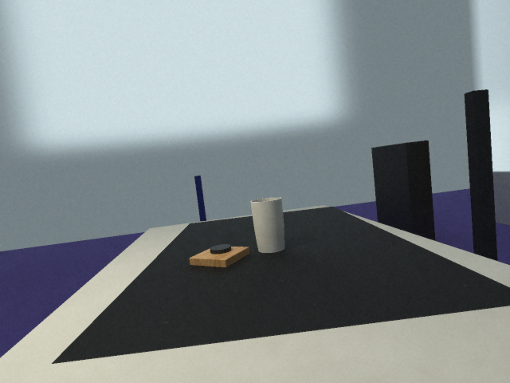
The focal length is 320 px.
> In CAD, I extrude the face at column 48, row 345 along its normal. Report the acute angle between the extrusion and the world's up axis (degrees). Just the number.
0
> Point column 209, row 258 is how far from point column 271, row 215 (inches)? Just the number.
4.8
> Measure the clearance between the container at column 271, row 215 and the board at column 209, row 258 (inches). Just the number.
0.6
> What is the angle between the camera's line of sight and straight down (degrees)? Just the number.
85
